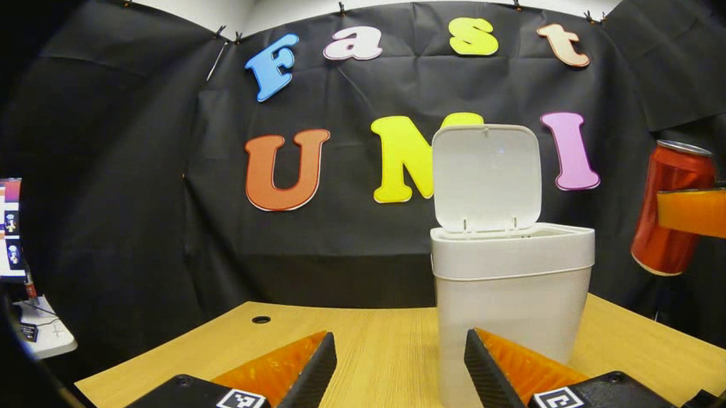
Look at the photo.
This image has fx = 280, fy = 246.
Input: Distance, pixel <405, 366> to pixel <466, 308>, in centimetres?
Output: 25.2 cm
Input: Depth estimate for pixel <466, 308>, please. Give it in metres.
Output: 0.224 m
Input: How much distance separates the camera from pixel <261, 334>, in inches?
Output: 20.2 in
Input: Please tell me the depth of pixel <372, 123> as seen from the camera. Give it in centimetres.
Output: 79.8 cm
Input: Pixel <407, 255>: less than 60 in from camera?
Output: yes
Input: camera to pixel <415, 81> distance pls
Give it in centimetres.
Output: 80.6 cm
